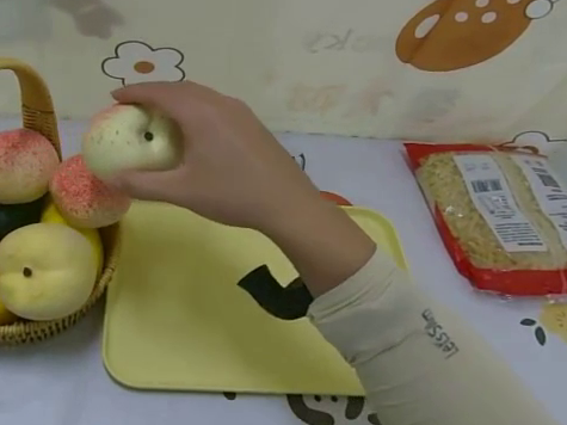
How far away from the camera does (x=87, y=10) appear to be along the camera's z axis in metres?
0.516

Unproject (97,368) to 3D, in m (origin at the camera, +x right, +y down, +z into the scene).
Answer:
(-0.161, 0.150, 0.507)

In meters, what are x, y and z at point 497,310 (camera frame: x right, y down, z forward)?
(0.209, 0.106, 0.672)

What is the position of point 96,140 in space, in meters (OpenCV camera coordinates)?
(-0.130, -0.055, 0.391)

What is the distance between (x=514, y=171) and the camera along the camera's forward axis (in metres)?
0.750

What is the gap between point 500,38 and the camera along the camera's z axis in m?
0.645

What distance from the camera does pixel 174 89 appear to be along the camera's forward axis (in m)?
0.380

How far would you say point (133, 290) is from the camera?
56.5cm

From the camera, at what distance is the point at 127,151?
388mm

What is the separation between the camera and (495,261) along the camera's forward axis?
68.1 cm

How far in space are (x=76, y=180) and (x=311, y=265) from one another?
0.706ft

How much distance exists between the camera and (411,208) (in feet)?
2.420

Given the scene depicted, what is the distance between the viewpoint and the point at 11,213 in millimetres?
515

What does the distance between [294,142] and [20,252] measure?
16.21 inches

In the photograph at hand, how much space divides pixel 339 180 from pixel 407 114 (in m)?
0.127
